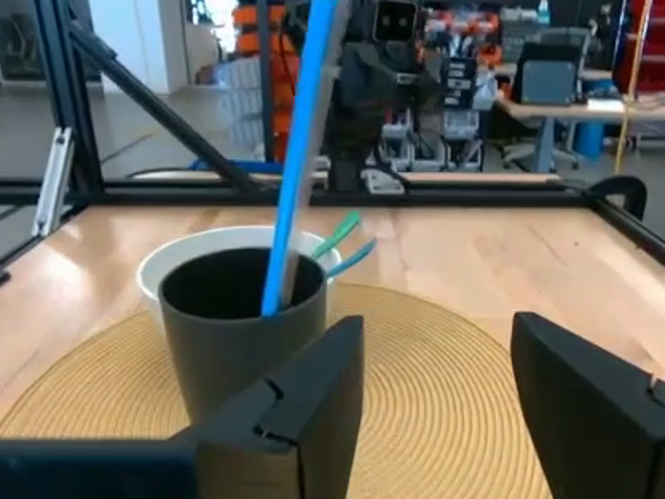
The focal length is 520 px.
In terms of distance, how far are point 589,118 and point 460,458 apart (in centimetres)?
216.7

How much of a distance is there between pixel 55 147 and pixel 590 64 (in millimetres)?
4405

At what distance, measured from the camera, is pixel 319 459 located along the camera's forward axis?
2.67 inches

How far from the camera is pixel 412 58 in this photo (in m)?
0.52

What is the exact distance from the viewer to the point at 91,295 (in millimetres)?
514

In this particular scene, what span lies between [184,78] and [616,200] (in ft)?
17.38

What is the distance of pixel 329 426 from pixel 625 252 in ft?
2.04

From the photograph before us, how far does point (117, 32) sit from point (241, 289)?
565.6cm

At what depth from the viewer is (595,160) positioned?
397.7 cm

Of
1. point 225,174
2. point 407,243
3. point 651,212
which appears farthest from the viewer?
point 651,212

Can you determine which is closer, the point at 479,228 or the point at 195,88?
the point at 479,228

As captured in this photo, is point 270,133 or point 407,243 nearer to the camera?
point 407,243

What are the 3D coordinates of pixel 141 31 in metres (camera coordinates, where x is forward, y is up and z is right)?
(5.122, 2.110, -1.826)

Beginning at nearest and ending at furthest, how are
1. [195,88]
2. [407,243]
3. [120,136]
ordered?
[407,243] → [120,136] → [195,88]

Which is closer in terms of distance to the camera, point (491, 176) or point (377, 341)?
point (377, 341)

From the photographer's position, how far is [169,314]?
0.728ft

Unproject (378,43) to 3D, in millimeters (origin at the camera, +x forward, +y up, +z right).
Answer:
(529, 214, 49)

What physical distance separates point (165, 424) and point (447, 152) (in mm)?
2105

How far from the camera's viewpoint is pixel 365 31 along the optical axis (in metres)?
0.54

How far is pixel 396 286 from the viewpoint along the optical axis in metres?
0.52

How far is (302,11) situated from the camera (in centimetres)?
78.7

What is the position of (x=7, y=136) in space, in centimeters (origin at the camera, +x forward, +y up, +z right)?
(396.6, 82.5, -234.7)

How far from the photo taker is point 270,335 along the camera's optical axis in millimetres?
215
